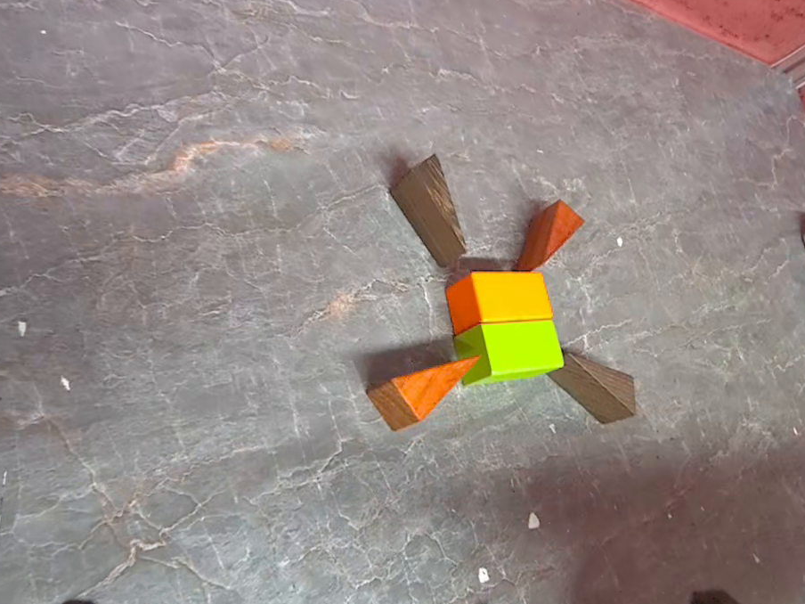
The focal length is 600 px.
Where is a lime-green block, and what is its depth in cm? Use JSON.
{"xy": [516, 346], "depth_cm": 36.4}
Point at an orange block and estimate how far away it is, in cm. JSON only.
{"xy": [492, 295], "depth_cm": 36.7}
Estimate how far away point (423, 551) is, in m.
0.320
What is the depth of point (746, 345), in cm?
54.8
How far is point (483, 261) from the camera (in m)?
0.414
